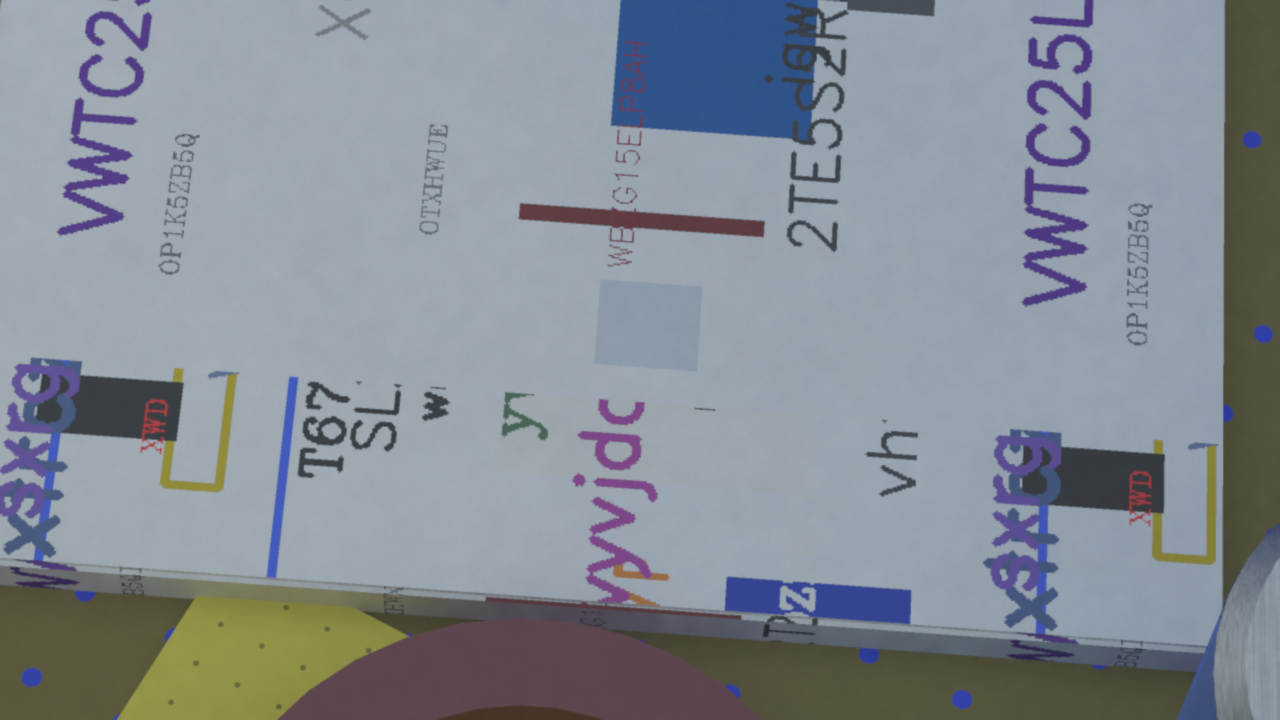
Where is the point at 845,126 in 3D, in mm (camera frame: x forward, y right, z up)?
(757, 37, 42)

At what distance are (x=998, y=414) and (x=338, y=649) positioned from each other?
0.400 ft

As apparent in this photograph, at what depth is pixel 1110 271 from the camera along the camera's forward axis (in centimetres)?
74.6

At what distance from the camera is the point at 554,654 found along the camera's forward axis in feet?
2.27

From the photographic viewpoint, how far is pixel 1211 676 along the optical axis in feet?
2.00

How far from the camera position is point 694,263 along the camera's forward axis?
0.74 metres

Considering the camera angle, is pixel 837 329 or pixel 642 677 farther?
pixel 837 329

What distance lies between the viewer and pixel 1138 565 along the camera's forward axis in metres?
0.72

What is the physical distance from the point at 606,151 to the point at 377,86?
4.3cm

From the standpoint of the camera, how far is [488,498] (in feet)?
2.37

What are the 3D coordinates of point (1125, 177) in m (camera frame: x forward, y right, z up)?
(0.755, 0.087, 0.033)

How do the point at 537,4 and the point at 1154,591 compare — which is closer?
the point at 1154,591

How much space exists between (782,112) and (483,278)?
0.209ft

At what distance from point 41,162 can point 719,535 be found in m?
0.14

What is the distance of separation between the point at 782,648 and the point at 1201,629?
7.2cm

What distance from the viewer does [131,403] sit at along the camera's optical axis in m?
0.73

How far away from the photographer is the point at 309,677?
2.348 feet

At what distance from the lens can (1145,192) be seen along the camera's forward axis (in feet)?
2.47

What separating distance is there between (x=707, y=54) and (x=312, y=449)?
10.6 cm

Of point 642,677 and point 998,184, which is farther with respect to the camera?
point 998,184

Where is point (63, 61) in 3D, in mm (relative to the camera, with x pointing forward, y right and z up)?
(758, -104, 54)
